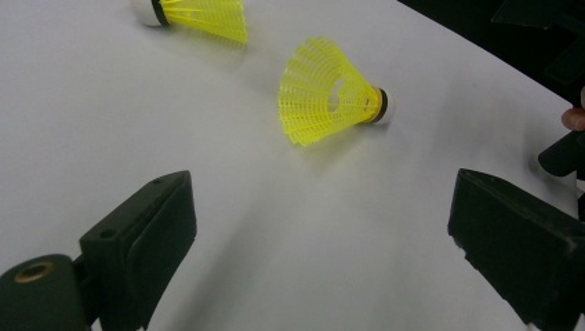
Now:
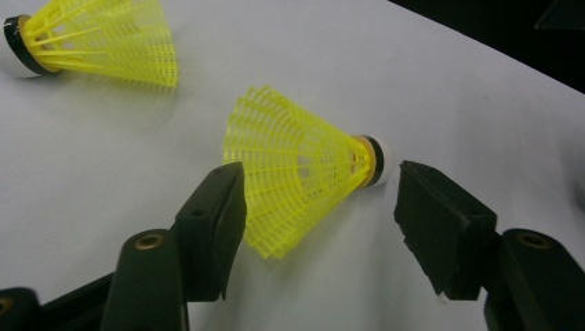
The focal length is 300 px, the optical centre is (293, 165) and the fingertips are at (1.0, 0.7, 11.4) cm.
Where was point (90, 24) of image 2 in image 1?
out of view
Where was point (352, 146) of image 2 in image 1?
[368, 94]
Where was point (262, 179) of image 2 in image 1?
[303, 109]
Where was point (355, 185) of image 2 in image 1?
[362, 119]
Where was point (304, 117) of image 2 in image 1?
[339, 66]
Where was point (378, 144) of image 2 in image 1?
[386, 95]
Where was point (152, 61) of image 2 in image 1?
[237, 21]
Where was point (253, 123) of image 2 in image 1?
[302, 67]
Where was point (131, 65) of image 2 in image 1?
[220, 22]
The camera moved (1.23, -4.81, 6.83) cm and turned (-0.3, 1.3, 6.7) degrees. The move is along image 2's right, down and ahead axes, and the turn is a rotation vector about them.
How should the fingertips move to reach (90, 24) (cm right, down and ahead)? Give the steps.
Same point in image 1: out of view, so can't triangulate
Estimated depth ~ 13.6 cm
Right of the camera = (x - centre x) * depth / focal length = (90 - 293) * 13.6 / 300 = -9.2 cm
Down from the camera = (y - centre y) * depth / focal length = (24 - 165) * 13.6 / 300 = -6.4 cm
From the fingertips = (right, down, depth) - fingertips = (-9.2, -6.4, 13.6) - (1.0, 0.7, 11.4) = (-10.2, -7.1, 2.2) cm
Is that point where the fingertips would close? no
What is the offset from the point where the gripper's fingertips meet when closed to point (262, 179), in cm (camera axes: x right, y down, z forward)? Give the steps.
Same point in image 1: (303, 109)
Lens distortion: small
With the camera's turn undone = (303, 109) rotated by (0.3, -1.3, -6.7) degrees = (290, 107)
Disparity in y = 107 - 179 = -72 px
Pixels from centre = 107 - 165 = -58 px
Depth = (focal length * move down - pixels from centre * move ahead) / disparity = (300 * (-4.81) - (-58) * 6.83) / (-72) = (-1443 - (-396.14)) / (-72) = -1046.86 / (-72) = 14.5 cm
Right of the camera = (x - centre x) * depth / focal length = (262 - 293) * 14.5 / 300 = -1.5 cm
Down from the camera = (y - centre y) * depth / focal length = (179 - 165) * 14.5 / 300 = 0.7 cm
From the fingertips = (right, down, depth) - fingertips = (-1.5, 0.7, 14.5) - (1.0, 0.7, 11.4) = (-2.5, 0.0, 3.1) cm
Is that point where the fingertips would close? no
